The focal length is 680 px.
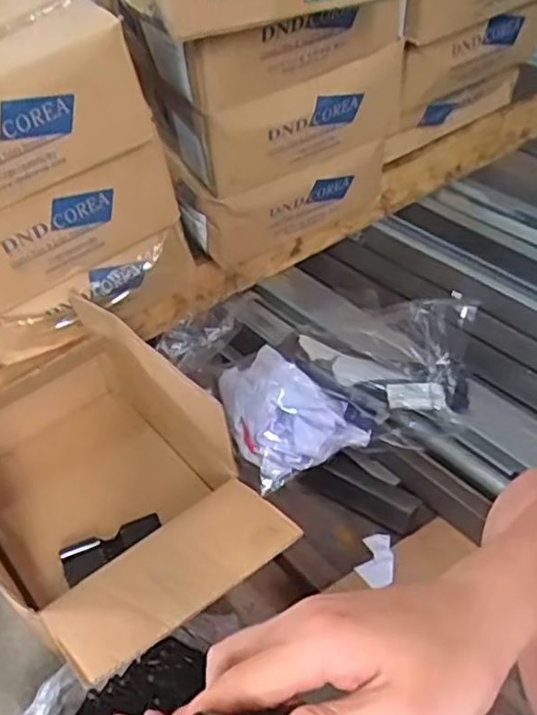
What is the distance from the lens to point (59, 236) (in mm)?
809

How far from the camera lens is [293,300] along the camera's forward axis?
111.2cm

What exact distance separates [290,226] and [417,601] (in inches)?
31.34

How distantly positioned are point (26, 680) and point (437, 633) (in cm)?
66.7

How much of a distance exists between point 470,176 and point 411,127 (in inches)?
7.69

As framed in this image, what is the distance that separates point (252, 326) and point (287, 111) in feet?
1.08

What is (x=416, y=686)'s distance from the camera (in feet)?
0.93

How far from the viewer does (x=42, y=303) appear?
2.787ft

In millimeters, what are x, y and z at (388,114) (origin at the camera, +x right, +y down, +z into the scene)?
(184, -376, 1073)

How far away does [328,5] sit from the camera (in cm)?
74.0

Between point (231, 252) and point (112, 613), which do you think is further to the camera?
point (231, 252)

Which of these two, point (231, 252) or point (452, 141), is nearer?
point (231, 252)

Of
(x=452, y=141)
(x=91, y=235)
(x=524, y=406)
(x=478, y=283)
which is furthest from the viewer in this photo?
(x=452, y=141)

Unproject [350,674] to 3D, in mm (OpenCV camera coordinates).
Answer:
(34, 134, 289)

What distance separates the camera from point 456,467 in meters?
0.91

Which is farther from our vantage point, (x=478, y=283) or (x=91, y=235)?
(x=478, y=283)

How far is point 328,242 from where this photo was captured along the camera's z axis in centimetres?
117.9

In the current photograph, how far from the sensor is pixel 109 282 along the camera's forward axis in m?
0.89

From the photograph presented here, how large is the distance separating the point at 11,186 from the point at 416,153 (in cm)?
73.6

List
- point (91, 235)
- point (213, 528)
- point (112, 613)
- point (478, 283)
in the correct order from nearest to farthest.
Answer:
point (112, 613) → point (213, 528) → point (91, 235) → point (478, 283)

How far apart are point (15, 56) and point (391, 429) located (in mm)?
624

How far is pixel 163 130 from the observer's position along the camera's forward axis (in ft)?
3.29

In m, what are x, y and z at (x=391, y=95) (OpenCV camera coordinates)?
(0.184, -0.396, 1.048)
